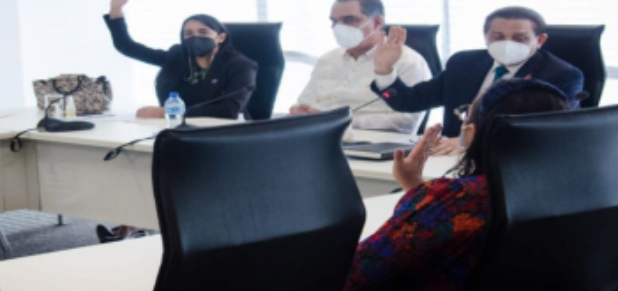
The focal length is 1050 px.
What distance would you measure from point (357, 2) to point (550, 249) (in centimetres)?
278

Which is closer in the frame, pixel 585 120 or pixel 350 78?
pixel 585 120

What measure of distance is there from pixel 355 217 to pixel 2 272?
2.85ft

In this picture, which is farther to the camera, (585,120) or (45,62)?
(45,62)

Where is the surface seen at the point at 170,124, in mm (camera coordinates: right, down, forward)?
(-584, -89, 4402)

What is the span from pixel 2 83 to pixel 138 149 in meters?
3.73

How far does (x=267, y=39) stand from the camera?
4950 millimetres

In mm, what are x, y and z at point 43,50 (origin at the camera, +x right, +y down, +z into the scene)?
(-2011, -721, 7832)

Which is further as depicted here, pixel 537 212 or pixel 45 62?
pixel 45 62

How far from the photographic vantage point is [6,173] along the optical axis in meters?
4.43

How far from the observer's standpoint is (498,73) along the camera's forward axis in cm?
405

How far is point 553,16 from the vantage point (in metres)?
6.56

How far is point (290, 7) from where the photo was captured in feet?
25.7

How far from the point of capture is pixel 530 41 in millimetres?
3924

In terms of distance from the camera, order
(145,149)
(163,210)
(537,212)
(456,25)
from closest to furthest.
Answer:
(163,210), (537,212), (145,149), (456,25)

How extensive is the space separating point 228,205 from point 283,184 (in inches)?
4.1

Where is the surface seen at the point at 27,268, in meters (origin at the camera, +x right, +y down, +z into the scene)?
(-0.61, 0.27, 2.24)

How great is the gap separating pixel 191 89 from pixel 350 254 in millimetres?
3259

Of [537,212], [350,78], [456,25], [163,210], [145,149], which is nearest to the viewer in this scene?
[163,210]

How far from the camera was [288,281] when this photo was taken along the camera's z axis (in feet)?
5.62

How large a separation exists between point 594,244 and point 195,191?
2.69ft

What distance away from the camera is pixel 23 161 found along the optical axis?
176 inches

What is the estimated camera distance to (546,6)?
656 centimetres
